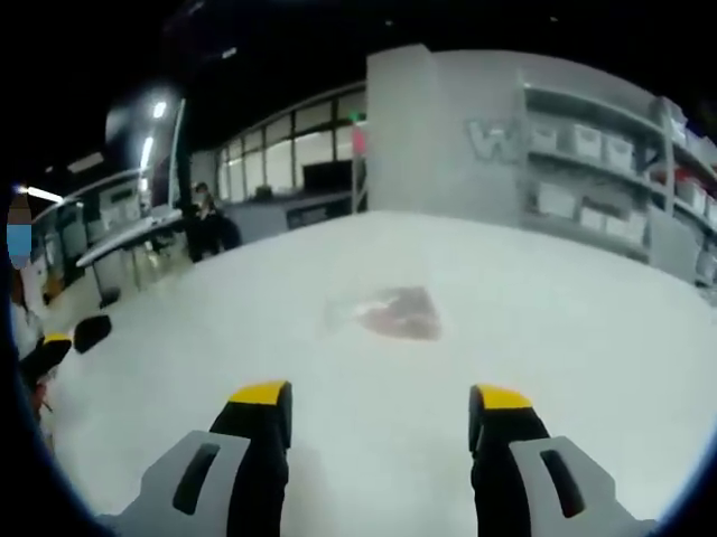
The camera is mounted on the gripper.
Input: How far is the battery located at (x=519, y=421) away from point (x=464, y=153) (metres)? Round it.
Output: Not found.
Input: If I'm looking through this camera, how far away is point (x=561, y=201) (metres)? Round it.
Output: About 1.5 metres.
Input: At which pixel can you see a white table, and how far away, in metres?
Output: (x=560, y=336), 0.2 metres
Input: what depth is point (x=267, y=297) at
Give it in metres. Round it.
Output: About 0.3 metres.
